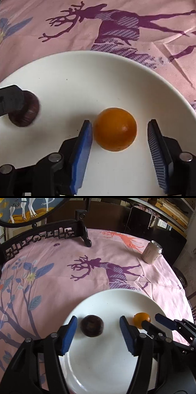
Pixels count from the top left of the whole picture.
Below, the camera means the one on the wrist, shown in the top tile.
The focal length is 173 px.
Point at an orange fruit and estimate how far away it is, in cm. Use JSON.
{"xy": [115, 129], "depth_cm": 12.1}
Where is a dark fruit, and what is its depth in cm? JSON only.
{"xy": [27, 112], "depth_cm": 15.0}
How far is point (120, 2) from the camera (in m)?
0.27
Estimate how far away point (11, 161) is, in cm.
14.6
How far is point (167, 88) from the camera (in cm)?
14.1
